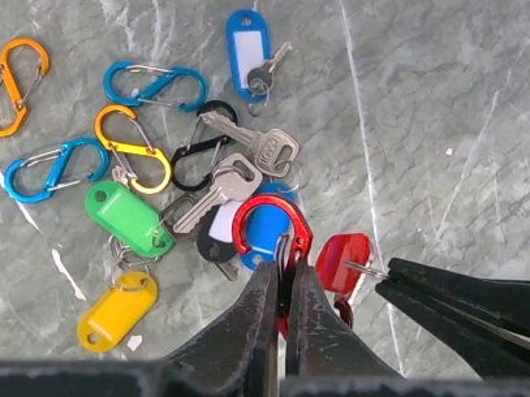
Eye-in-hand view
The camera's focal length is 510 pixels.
[request] Someone wants to drag the red key tag at x=340, y=260 to the yellow tag at x=115, y=310. Do they drag it right or left in the picture?
[reply] left
[request] Picture-wise, does getting the green tag at x=129, y=219 to the yellow tag at x=115, y=310 require moving it down or up?
[reply] down
[request] Which way, closer to the camera or farther from it, must the red key tag at x=340, y=260 be carried to arrive at the green tag at x=129, y=219?
[reply] farther
